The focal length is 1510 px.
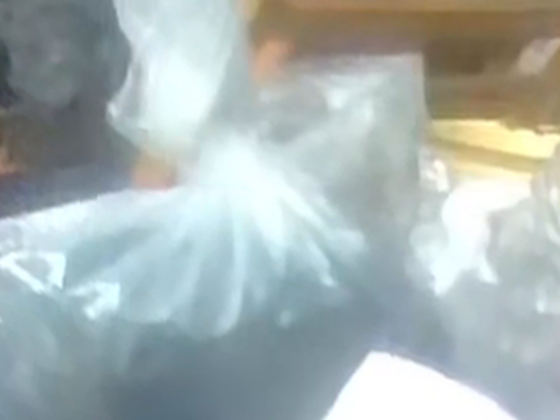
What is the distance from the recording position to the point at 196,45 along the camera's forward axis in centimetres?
53.5

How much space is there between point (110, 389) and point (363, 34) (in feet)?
2.503

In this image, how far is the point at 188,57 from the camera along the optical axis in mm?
536

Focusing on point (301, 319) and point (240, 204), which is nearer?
point (301, 319)

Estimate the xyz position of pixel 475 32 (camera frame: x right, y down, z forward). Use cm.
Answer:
(16.2, -14.7, 125.6)

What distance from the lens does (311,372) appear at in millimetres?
487

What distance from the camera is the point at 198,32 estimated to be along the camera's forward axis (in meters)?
0.534

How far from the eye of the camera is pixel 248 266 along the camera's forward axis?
49.8 centimetres

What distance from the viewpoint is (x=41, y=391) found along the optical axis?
0.495 m

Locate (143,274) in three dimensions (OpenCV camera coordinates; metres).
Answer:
(-0.045, 0.021, 0.496)

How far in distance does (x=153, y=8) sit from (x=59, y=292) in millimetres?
110

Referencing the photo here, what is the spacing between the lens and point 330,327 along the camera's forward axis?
484mm

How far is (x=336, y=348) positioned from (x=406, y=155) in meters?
0.389

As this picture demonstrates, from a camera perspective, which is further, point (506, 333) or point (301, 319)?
point (506, 333)

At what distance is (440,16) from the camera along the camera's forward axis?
123.3 cm

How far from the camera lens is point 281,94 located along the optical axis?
0.861m

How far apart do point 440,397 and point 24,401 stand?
150 millimetres

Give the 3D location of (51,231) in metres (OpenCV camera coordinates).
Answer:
(-0.078, 0.007, 0.519)

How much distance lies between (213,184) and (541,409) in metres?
0.155

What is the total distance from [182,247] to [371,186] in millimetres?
364
